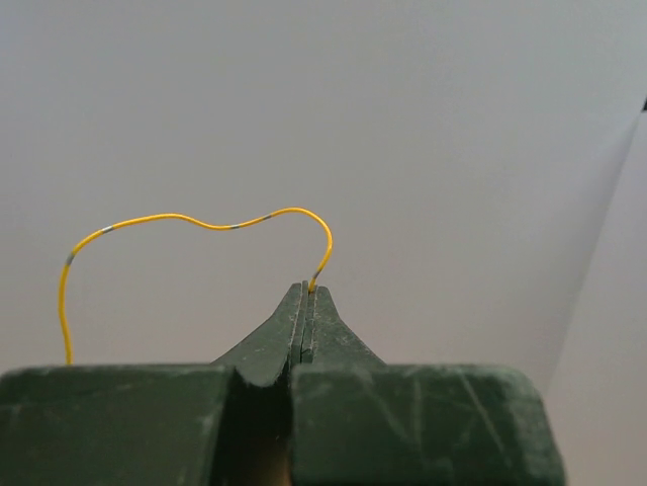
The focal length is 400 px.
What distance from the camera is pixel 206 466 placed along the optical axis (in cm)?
3.4

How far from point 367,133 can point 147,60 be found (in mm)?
338

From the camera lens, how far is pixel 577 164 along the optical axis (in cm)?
78.4

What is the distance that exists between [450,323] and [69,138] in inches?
29.12

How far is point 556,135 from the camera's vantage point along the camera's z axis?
0.749 m

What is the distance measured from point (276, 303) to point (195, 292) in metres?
0.139

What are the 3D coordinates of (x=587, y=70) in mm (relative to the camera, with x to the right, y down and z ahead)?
(482, -329, 722)

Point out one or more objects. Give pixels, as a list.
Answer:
- yellow wire (182,217)

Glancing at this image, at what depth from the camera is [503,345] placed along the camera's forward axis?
2.909 ft

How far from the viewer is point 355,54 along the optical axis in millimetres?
603

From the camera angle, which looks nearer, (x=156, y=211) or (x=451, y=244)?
(x=156, y=211)

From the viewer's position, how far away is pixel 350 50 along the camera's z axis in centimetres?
59.9

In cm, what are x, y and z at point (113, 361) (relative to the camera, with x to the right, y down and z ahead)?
(-35.0, 18.6, 64.6)

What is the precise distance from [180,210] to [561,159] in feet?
2.343

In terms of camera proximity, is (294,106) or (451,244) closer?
(294,106)

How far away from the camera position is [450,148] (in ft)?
2.288

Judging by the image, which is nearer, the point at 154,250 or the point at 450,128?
the point at 154,250

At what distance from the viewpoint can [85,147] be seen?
54.0cm
